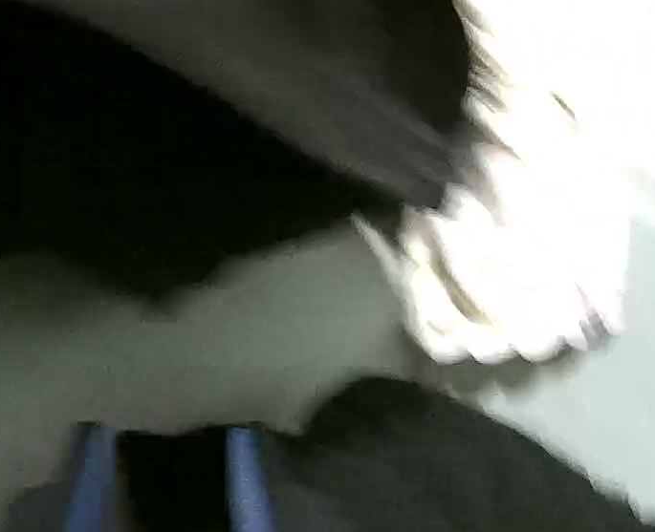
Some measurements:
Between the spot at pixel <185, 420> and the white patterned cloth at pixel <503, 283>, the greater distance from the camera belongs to the white patterned cloth at pixel <503, 283>.
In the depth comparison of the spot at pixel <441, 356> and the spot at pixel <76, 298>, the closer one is the spot at pixel <76, 298>.
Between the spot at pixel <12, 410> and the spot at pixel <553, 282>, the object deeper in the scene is the spot at pixel <553, 282>.
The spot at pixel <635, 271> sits 41.3 cm from the camera.
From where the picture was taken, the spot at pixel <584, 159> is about 42.4 cm away.
